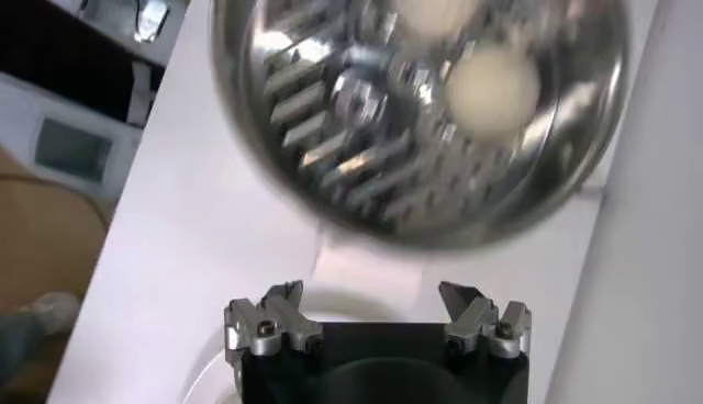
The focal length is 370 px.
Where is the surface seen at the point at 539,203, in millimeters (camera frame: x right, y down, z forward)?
(139, -2, 274)

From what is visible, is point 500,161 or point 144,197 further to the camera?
point 144,197

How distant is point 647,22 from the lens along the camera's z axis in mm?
543

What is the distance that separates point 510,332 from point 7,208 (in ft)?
4.64

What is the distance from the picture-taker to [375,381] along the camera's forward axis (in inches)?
4.97

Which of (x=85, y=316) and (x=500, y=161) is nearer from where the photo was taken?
(x=500, y=161)

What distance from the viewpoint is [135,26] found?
0.96 m

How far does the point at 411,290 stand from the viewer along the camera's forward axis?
26.6cm

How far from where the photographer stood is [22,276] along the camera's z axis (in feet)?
3.56

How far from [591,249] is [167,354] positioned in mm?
554

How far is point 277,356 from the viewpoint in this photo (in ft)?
0.46

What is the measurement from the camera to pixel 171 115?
0.44m

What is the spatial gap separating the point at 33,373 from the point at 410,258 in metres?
1.41

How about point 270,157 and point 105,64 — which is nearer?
point 270,157

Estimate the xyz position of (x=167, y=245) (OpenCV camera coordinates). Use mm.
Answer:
(-224, 47, 432)

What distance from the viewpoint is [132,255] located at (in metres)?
0.43

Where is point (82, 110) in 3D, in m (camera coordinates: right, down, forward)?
(-0.678, -0.239, 0.898)

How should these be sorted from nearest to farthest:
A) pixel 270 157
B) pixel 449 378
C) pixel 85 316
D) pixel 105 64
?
pixel 449 378, pixel 270 157, pixel 85 316, pixel 105 64

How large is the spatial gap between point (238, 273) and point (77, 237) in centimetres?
95.5

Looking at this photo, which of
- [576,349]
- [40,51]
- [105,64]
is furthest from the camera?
[105,64]

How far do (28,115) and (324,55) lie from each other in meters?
0.98

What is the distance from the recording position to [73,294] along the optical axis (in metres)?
1.11

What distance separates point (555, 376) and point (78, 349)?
0.59 m
